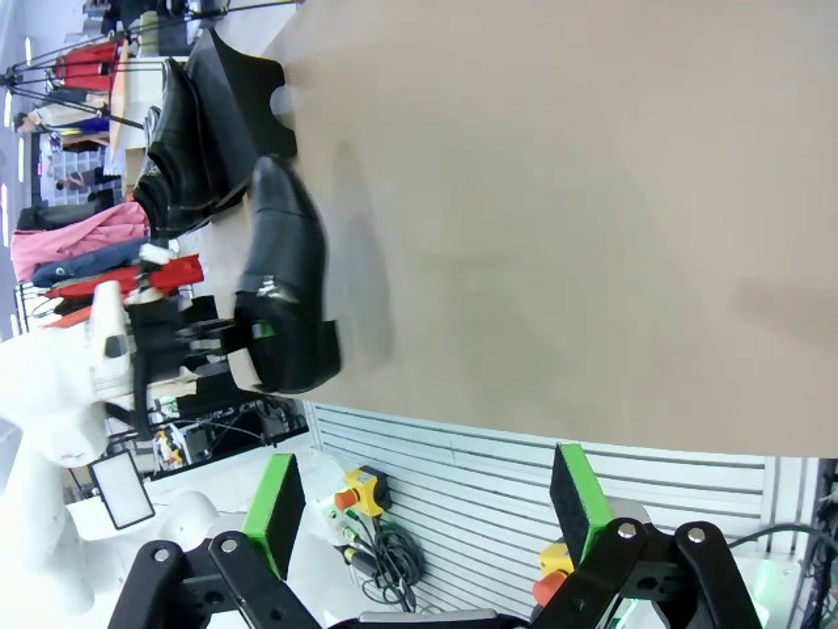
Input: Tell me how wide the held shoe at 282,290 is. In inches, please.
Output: Best guess: 3.7 inches.
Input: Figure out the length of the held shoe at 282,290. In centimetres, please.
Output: 27.0 centimetres.
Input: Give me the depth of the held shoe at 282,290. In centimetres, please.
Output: Its depth is about 48.4 centimetres.
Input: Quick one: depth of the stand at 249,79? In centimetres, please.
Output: Depth: 59.2 centimetres.
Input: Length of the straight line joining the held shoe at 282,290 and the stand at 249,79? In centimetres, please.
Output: About 34.8 centimetres.
